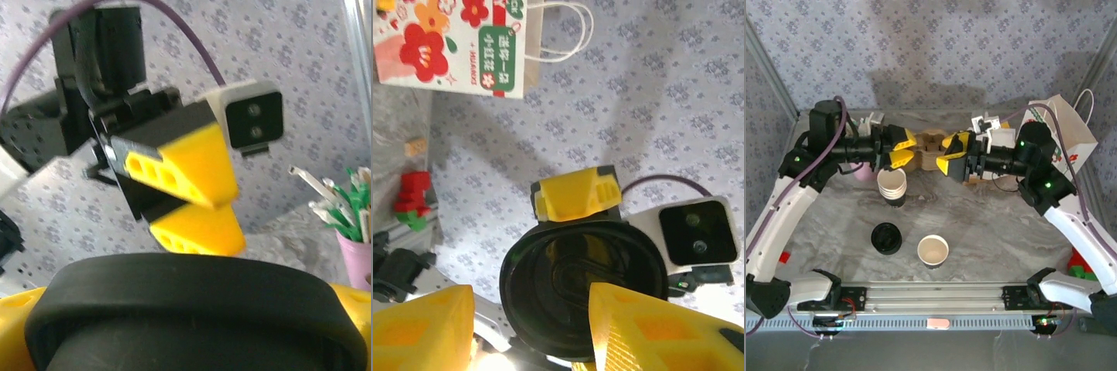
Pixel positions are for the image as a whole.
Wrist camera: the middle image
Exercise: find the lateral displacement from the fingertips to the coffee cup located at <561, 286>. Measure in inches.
right 0.7 inches
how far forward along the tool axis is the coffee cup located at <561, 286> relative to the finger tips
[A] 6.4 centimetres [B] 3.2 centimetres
A
